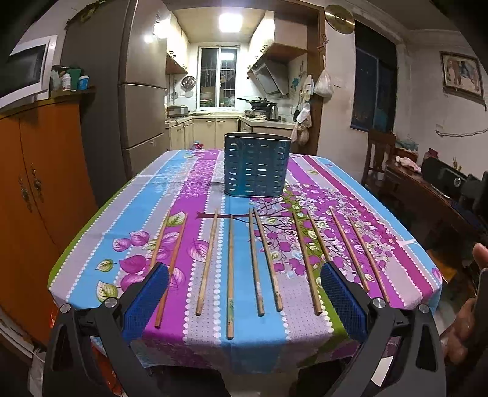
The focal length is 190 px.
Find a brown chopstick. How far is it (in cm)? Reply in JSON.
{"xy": [339, 226], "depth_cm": 35.2}
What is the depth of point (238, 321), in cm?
19.1
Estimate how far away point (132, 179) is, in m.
0.52
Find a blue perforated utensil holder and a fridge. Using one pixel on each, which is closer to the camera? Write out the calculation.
Blue perforated utensil holder: pixel (256, 159), depth ≈ 40.2 cm
Fridge: pixel (127, 76), depth ≈ 62.9 cm
Compare the depths: 40.2 < 62.9
Closer: blue perforated utensil holder
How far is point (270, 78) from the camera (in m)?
2.08
